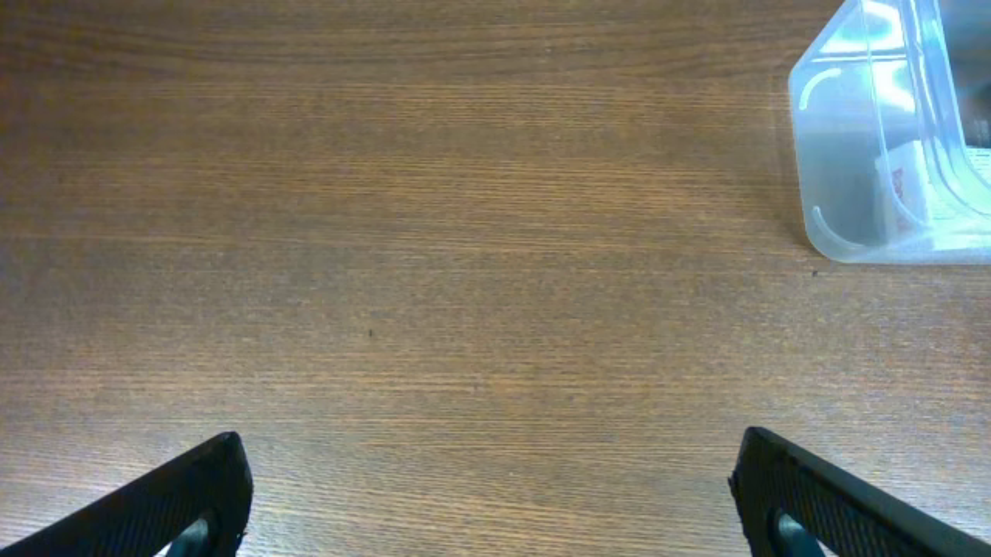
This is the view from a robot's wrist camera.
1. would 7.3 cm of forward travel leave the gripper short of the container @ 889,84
yes
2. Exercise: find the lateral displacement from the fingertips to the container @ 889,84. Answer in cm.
right 14.1 cm
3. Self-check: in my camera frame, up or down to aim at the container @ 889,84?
up
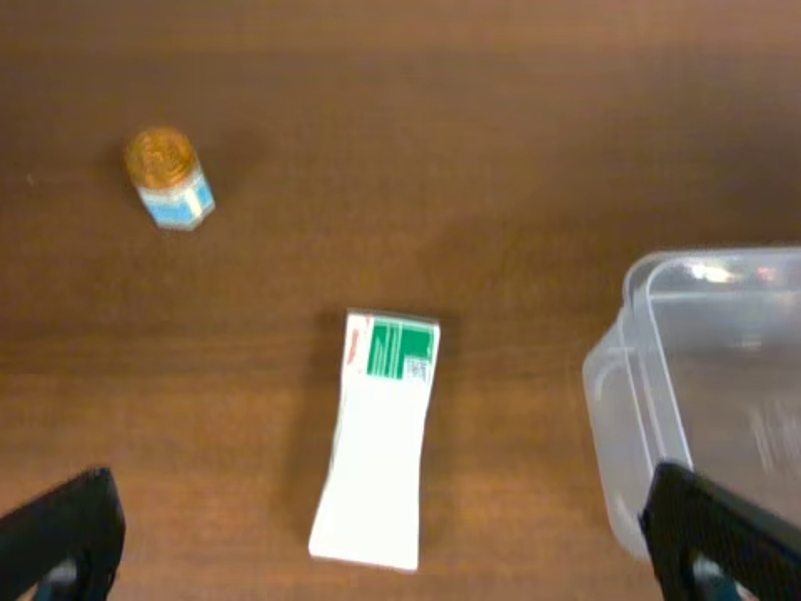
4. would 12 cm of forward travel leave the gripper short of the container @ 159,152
yes
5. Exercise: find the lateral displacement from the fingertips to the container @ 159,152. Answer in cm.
left 13.5 cm
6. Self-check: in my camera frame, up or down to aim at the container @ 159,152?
up
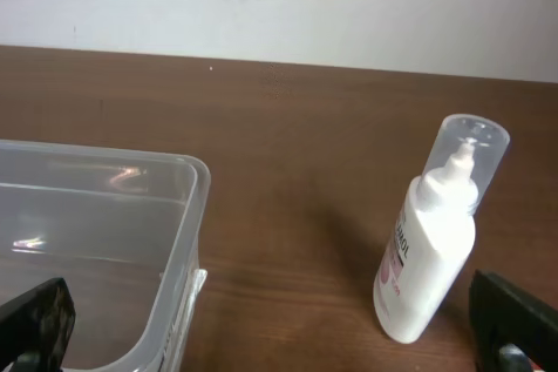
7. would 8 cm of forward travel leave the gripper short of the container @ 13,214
yes
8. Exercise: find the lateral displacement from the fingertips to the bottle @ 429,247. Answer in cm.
right 8.8 cm
